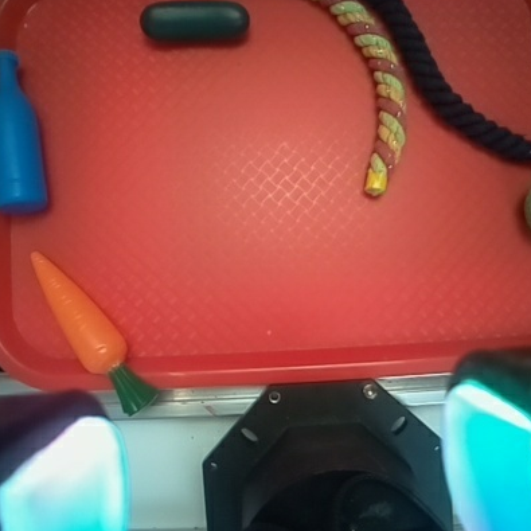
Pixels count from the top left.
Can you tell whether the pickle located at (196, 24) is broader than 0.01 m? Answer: yes
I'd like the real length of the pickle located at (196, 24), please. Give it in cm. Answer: 7.4 cm
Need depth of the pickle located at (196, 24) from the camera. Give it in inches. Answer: 11.5 in
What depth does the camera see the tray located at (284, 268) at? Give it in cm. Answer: 29.5 cm
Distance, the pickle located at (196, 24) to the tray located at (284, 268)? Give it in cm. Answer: 17.3 cm
